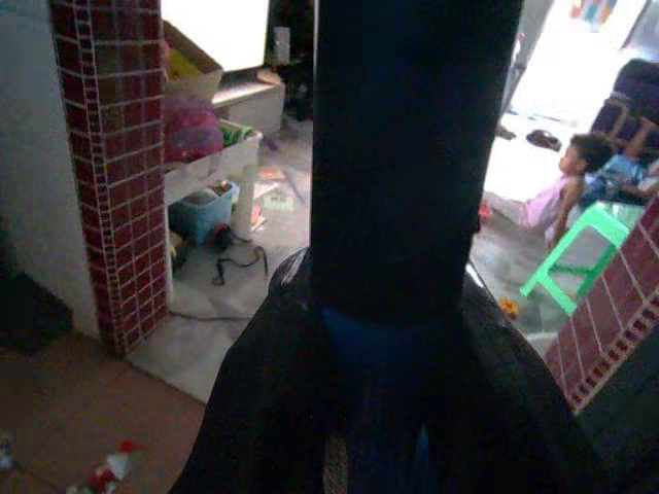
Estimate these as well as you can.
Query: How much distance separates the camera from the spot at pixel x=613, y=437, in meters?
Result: about 0.629 meters
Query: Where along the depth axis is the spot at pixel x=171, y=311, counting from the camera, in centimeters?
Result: about 121.6 centimeters
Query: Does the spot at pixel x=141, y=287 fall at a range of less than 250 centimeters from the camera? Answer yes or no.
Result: yes
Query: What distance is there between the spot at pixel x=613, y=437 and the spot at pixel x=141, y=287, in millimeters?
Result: about 978 millimeters
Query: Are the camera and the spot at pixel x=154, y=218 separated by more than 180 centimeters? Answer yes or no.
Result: no
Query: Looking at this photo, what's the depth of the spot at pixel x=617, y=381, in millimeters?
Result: about 589 millimeters
